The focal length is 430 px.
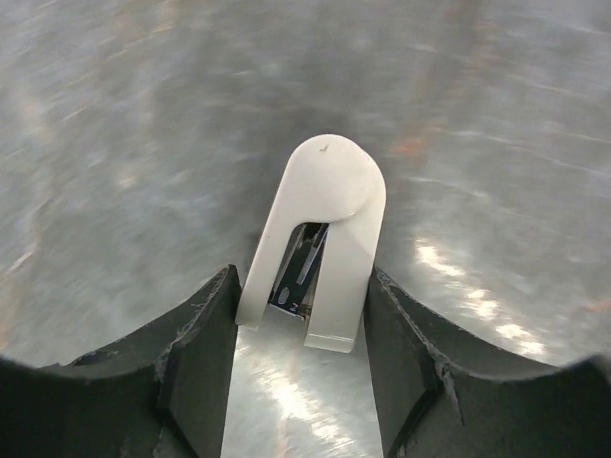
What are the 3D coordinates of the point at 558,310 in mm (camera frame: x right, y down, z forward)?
(91, 29, 155)

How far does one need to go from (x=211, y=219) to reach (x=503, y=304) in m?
0.112

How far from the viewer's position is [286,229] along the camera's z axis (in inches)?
5.31

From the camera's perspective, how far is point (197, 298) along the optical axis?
11.2 cm

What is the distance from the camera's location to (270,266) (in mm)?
136

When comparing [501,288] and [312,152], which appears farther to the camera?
[501,288]

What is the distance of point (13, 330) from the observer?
177 mm

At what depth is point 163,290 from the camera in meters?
0.169

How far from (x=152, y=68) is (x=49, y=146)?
0.051m

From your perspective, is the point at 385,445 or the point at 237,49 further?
the point at 237,49

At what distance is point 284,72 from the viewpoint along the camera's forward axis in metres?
0.156

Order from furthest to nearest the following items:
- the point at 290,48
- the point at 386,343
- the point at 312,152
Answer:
the point at 290,48 → the point at 312,152 → the point at 386,343

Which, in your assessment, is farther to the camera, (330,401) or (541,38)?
(330,401)

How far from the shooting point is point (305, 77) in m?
0.155

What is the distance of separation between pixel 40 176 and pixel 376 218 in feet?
0.433

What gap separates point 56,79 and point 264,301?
118 millimetres

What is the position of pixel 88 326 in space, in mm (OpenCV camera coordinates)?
(-87, 39, 174)

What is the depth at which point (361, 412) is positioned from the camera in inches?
6.53

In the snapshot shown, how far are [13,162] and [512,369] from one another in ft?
0.612

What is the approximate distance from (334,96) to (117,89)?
0.269ft

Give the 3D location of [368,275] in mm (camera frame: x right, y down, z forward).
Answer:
(20, 15, 138)

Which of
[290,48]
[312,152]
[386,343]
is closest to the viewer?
[386,343]

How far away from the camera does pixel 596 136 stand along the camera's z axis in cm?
14.8
